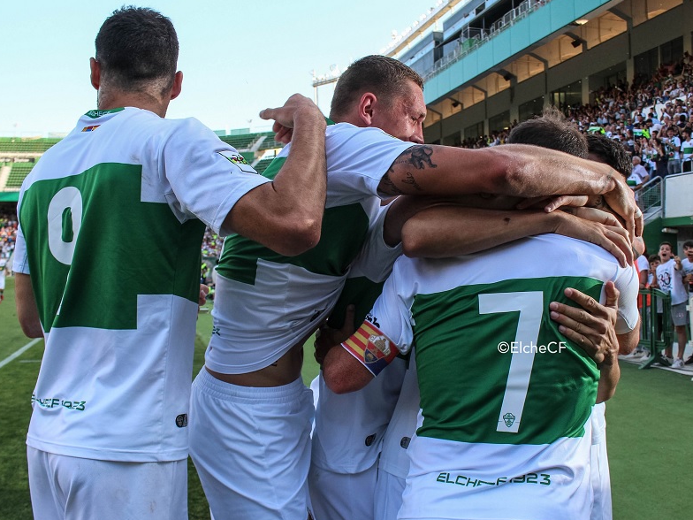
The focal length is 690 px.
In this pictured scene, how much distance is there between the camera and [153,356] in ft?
6.23

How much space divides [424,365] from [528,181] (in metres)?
0.57

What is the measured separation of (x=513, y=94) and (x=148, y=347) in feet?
116

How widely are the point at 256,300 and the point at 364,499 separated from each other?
808mm

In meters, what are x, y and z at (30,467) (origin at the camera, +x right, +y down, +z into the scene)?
(-0.88, 0.58, 1.95)

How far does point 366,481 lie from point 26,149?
260 ft

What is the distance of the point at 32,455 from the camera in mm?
1953

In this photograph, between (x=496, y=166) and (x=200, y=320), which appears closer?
(x=496, y=166)

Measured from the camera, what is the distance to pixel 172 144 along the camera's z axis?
1.87 metres

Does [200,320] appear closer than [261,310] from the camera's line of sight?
No

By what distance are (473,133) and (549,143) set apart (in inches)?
1537

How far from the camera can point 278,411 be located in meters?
2.32

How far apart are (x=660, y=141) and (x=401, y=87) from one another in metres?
17.6

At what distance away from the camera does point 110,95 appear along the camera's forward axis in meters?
2.10

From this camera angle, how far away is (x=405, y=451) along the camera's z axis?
2304 millimetres

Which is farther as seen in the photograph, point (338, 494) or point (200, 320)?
point (200, 320)

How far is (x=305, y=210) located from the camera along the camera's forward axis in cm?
174

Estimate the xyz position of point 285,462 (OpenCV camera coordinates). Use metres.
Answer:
(-0.20, 0.68, 2.30)

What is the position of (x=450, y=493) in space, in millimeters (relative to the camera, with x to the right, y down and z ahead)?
(262, 586, 1720)

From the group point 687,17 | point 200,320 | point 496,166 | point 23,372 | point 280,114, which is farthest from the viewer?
point 687,17

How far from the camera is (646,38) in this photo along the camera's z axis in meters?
25.3

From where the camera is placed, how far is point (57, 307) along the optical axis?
6.56 ft

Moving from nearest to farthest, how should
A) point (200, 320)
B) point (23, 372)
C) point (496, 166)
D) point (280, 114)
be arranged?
point (496, 166)
point (280, 114)
point (23, 372)
point (200, 320)
